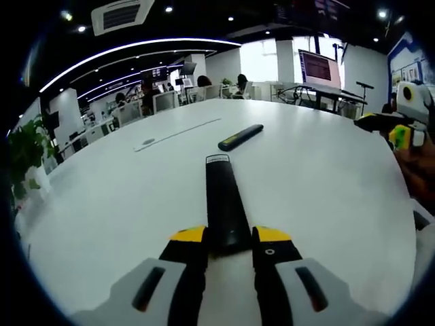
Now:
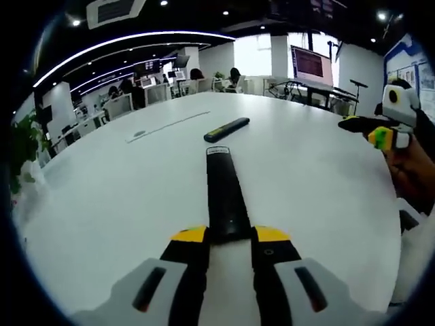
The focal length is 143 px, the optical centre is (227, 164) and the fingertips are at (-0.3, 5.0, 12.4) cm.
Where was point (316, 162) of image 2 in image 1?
[325, 167]
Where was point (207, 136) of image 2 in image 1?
[222, 144]
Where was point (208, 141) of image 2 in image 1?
[222, 149]
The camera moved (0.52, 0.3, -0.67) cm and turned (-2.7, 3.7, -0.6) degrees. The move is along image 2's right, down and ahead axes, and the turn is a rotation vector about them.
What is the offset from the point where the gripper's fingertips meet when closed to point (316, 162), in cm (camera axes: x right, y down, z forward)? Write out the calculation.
Match in image 1: (325, 167)
Lens distortion: too large to triangulate
Estimated depth: about 20.6 cm
Right of the camera: about 14.8 cm
Down from the camera: about -0.4 cm
From the fingertips = (right, down, depth) - fingertips = (14.8, -0.4, 20.6) - (-0.3, 5.0, 12.4) = (15.1, -5.4, 8.2) cm
Between the fingers? no
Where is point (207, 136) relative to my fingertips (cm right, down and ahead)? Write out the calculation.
Match in image 1: (222, 144)
Lens distortion: small
Corrected for the turn = (222, 144) rotated by (2.7, -3.7, 0.6) degrees = (213, 137)
Shift in x = 213 - 207 = 6 px, too small to triangulate
Estimated depth: about 26.6 cm
Right of the camera = (x - centre x) * depth / focal length = (207 - 227) * 26.6 / 143 = -3.7 cm
Down from the camera = (y - centre y) * depth / focal length = (136 - 164) * 26.6 / 143 = -5.2 cm
From the fingertips = (right, down, depth) - fingertips = (-3.7, -5.2, 26.6) - (-0.3, 5.0, 12.4) = (-3.4, -10.2, 14.2) cm
Between the fingers? no
